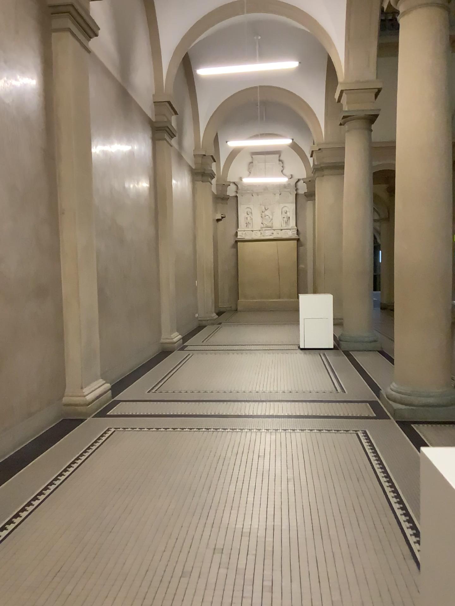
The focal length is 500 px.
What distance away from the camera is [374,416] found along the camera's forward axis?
472 centimetres

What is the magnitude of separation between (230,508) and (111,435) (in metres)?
1.77

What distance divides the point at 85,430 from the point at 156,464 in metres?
1.11

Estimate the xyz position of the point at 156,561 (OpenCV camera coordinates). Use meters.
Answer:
(-0.37, 1.33, 2.57)

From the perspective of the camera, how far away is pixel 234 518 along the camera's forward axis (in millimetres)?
2969

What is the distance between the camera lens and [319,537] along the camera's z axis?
275cm

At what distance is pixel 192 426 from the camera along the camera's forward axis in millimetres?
4754

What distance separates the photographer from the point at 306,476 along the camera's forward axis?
11.7 feet

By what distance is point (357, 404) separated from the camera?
196 inches

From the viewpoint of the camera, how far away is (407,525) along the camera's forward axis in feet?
8.86

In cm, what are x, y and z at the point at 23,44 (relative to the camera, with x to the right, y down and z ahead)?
(-177, -221, 435)

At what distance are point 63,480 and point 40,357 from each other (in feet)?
5.18

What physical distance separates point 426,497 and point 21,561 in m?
2.24

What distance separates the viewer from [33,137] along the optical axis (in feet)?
14.9

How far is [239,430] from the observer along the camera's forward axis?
4590 mm

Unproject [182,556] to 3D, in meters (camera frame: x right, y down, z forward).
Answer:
(-0.24, 1.32, 2.60)
